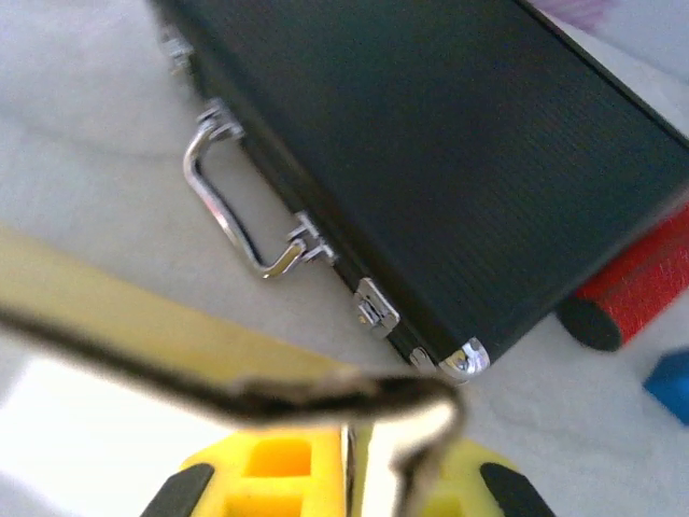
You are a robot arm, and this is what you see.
### Range to the spot at pixel (x=423, y=173)?
Options: 30.8 cm | 20.9 cm
20.9 cm

### Checking: how far is the spot at pixel (x=404, y=114) from my camera right now?
Options: 12.7 cm | 22.2 cm | 7.2 cm
22.2 cm

### How much larger is the depth of the spot at pixel (x=121, y=70) than that of the spot at pixel (x=60, y=500)?
Options: 6.1 cm | 17.3 cm | 10.3 cm
10.3 cm

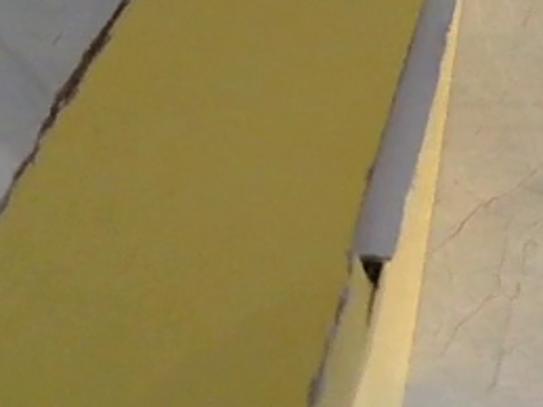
### Range to the spot at pixel (x=128, y=175)?
Options: 15.8 cm | 7.8 cm | 65.0 cm | 32.0 cm
7.8 cm

### Checking: how far is the spot at pixel (x=124, y=403) from my camera right now?
Options: 6.6 cm | 27.2 cm | 55.2 cm | 13.4 cm
6.6 cm

### How much larger is the depth of the spot at pixel (x=464, y=366) than that of the spot at pixel (x=388, y=36)?
Options: 6.6 cm | 10.5 cm | 16.8 cm
16.8 cm

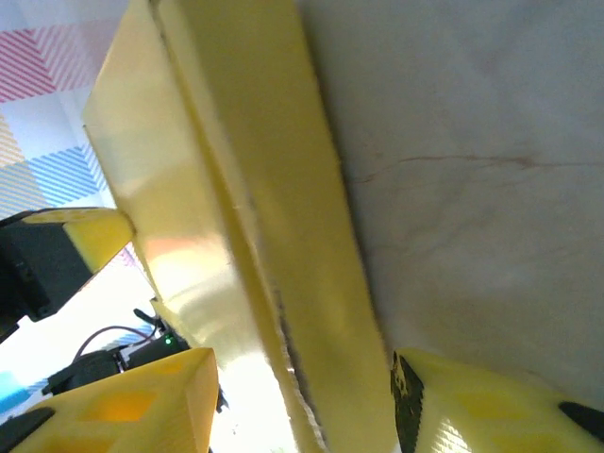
### Range to the spot at pixel (x=548, y=226)?
Options: 6.1 cm | 11.0 cm
6.1 cm

### Checking: how far is the spot at pixel (x=380, y=218) from my camera right now?
Options: 2.2 cm | 4.5 cm | 9.2 cm
9.2 cm

